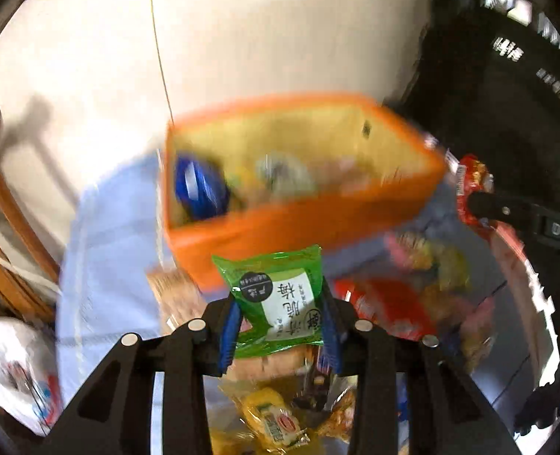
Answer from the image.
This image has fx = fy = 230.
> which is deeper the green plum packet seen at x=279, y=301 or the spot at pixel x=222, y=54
The spot at pixel x=222, y=54 is deeper.
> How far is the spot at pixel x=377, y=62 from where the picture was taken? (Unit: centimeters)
Depth: 34.8cm.
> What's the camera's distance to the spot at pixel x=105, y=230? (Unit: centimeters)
Depth: 27.7cm.
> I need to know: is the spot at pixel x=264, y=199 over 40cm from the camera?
no
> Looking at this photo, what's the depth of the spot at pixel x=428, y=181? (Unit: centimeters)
Maybe 24.5cm.
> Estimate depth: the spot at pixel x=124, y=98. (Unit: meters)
The camera is 0.268m from the spot at pixel x=124, y=98.
